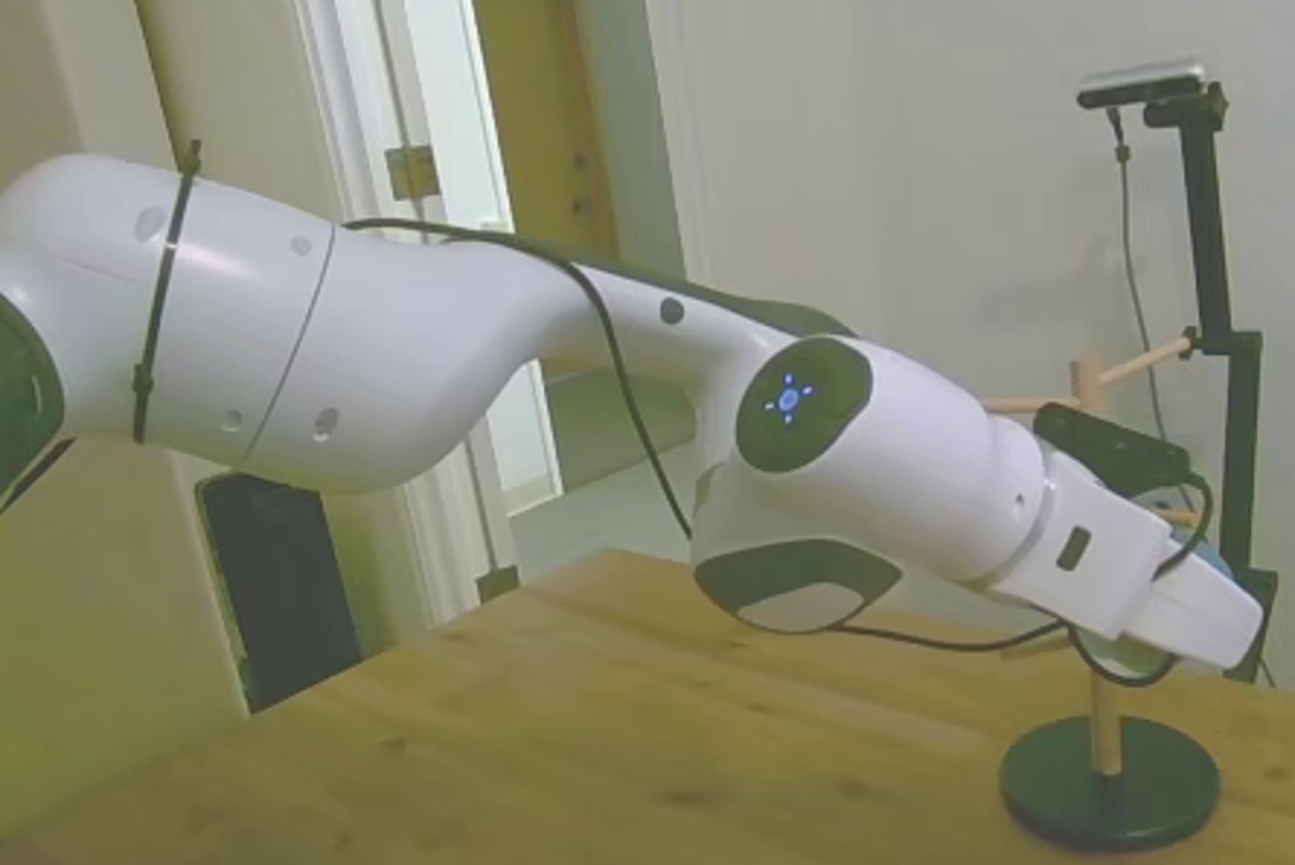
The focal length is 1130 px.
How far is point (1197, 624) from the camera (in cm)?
53.4
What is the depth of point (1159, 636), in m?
0.53
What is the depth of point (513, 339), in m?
0.47
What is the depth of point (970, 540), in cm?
53.3
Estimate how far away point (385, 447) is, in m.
0.41
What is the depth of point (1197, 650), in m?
0.54
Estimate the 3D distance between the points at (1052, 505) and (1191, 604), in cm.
7.8
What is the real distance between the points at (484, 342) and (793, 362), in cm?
14.0
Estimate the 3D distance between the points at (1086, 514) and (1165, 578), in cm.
4.6
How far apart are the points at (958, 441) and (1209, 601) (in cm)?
14.7
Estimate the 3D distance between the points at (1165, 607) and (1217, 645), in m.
0.04
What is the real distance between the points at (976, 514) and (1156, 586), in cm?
9.4
